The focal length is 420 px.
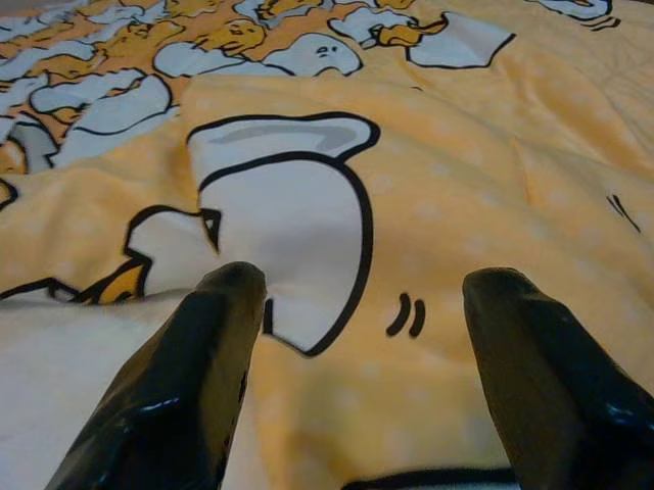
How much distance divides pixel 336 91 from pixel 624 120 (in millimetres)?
241

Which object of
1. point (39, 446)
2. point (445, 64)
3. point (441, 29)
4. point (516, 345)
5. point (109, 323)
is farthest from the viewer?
point (441, 29)

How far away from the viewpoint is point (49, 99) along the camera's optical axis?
460 millimetres

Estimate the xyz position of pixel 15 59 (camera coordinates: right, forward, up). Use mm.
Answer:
(-449, 592, 265)

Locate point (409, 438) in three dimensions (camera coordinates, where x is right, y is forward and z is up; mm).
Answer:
(30, 158, -74)

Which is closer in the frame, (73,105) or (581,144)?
(581,144)

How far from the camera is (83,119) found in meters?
0.41

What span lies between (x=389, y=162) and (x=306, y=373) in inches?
4.35

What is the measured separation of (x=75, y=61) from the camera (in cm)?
55.7

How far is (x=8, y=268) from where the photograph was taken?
23.2 cm

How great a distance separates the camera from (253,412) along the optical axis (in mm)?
176

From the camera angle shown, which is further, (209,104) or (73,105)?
(73,105)

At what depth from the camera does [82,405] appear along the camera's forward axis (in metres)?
0.20

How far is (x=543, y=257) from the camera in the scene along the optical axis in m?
0.19

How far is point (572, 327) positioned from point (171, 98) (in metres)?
0.44

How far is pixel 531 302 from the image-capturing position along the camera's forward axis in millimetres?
78

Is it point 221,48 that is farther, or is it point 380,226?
point 221,48

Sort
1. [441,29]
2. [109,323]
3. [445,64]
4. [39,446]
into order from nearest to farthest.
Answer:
[39,446], [109,323], [445,64], [441,29]

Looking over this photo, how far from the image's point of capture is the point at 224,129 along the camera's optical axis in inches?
9.52

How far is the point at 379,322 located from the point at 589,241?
11.4 centimetres

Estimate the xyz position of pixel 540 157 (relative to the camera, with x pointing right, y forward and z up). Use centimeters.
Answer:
(11.7, 23.2, 4.9)

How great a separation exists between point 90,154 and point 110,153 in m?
0.10

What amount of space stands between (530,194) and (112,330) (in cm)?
23.7
